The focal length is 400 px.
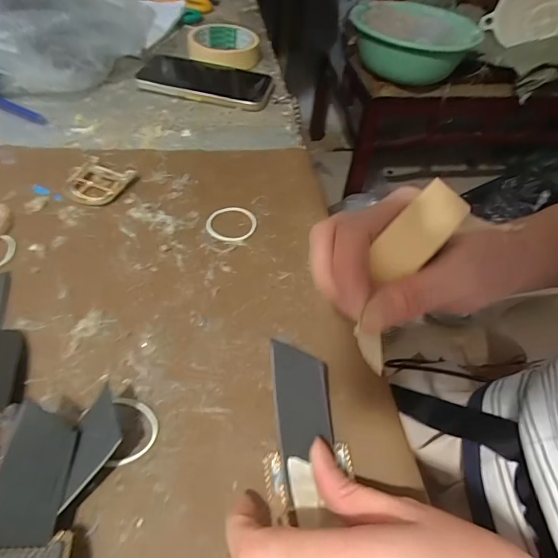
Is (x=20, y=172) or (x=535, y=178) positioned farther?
(x=535, y=178)

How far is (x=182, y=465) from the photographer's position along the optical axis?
21.8cm

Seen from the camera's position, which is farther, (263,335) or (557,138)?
(557,138)

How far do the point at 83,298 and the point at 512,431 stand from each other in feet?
1.10

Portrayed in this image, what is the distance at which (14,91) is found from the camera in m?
0.44

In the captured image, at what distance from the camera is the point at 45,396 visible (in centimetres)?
23.4

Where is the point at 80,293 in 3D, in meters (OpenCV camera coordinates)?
(-0.140, 0.010, 0.283)

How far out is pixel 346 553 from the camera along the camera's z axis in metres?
0.16

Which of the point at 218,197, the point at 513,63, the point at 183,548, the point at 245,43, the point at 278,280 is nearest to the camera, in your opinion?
the point at 183,548

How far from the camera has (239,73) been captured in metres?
0.51

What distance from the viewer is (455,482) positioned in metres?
0.34

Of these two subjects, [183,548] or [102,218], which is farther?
[102,218]

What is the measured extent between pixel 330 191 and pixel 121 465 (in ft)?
5.17

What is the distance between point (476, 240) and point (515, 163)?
5.691ft

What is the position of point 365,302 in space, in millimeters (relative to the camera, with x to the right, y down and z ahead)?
(41, 11, 188)

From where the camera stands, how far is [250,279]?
0.996ft

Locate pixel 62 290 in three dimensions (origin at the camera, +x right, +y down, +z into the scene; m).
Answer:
(-0.154, 0.008, 0.284)

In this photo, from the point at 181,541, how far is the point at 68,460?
0.07m

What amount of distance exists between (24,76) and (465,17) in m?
1.22

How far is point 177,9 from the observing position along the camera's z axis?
0.60 meters

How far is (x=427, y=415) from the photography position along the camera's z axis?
0.38m

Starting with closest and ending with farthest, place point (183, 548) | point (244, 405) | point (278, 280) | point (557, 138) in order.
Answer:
1. point (183, 548)
2. point (244, 405)
3. point (278, 280)
4. point (557, 138)

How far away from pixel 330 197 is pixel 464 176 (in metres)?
0.55
